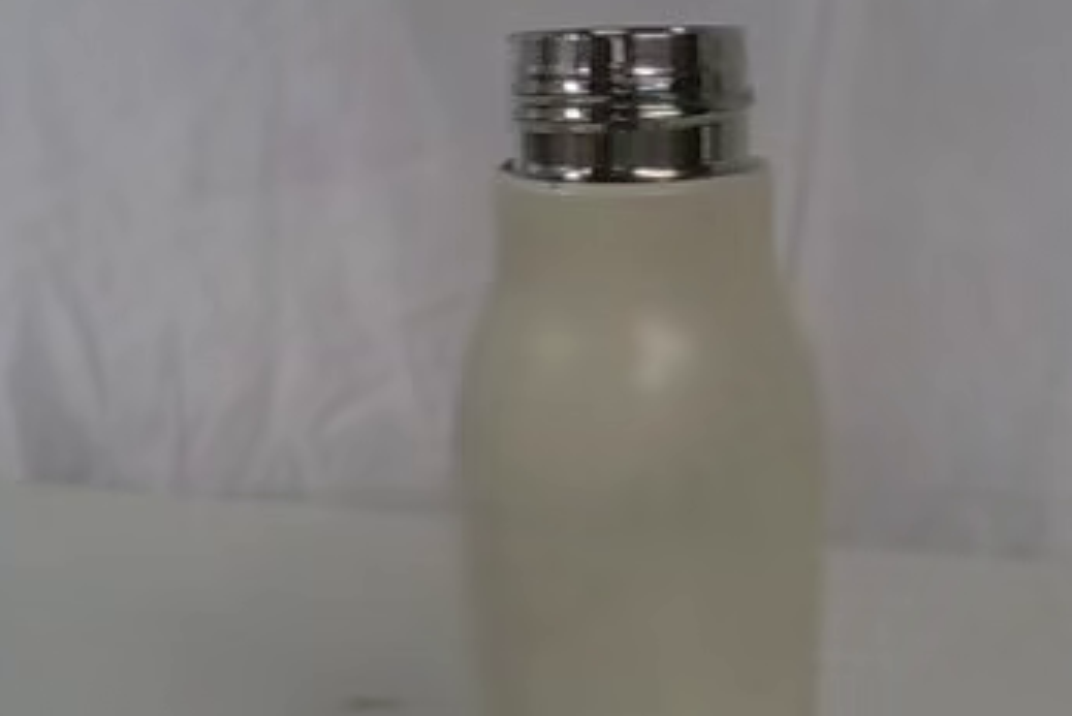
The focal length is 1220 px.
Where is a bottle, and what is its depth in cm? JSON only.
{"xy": [642, 444], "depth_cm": 19.5}
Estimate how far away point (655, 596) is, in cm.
20.4
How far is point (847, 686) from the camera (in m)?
0.436
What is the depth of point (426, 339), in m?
0.624
